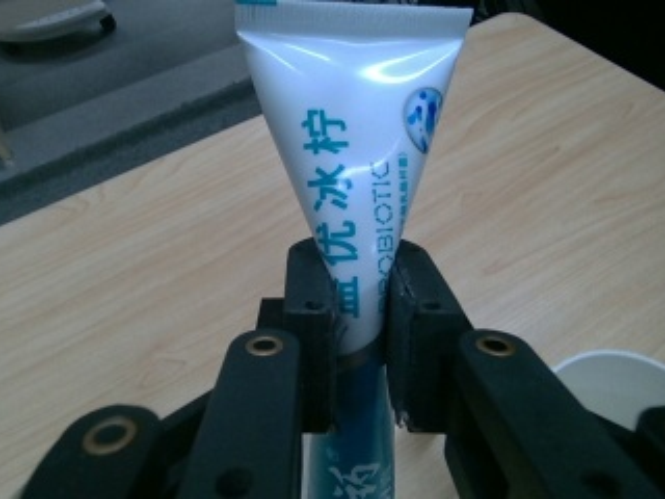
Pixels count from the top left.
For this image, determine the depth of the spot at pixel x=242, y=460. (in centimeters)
approximately 5.0 centimeters
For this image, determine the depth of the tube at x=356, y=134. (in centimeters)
approximately 8.3 centimeters
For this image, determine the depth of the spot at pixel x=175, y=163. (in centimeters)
approximately 39.1 centimeters
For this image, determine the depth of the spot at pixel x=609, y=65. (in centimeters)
approximately 45.9 centimeters
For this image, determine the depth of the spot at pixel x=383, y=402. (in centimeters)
approximately 9.7 centimeters
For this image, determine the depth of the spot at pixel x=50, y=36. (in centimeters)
approximately 150.8 centimeters
